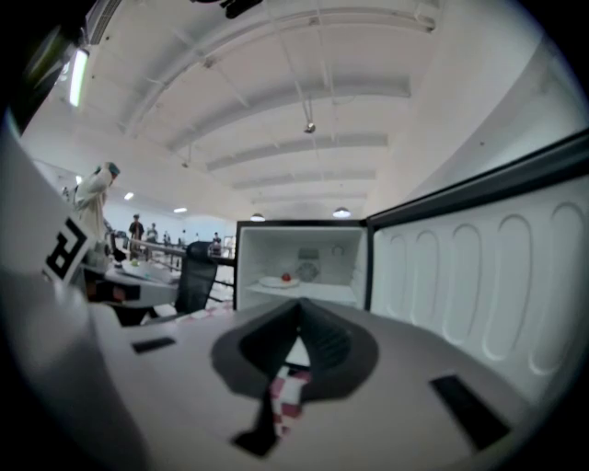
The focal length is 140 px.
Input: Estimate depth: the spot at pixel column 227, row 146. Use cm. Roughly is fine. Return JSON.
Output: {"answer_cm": 287}
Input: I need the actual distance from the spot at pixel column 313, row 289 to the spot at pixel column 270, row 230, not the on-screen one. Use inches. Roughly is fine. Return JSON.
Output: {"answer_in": 10}
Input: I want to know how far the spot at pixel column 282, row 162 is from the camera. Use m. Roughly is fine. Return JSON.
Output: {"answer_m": 3.44}
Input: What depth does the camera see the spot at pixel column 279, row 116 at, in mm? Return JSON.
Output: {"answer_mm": 2149}
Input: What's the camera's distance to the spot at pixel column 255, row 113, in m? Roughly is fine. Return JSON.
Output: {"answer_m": 2.03}
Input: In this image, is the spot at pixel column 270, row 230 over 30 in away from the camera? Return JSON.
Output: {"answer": false}
